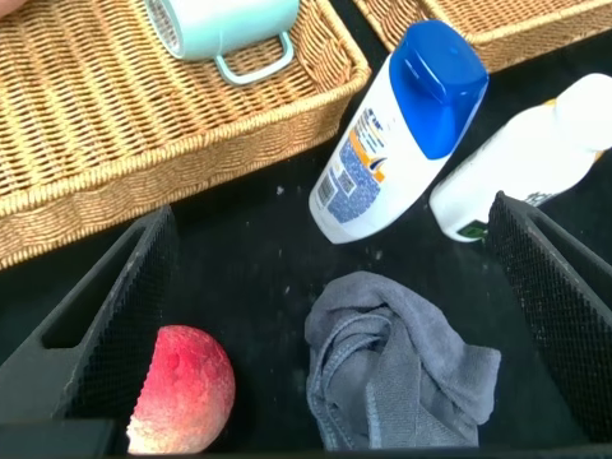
Give the blue-capped white bottle's coordinates in the camera frame, in metres, with axes x right, y down, z forward.
[0.053, -0.052, 0.187]
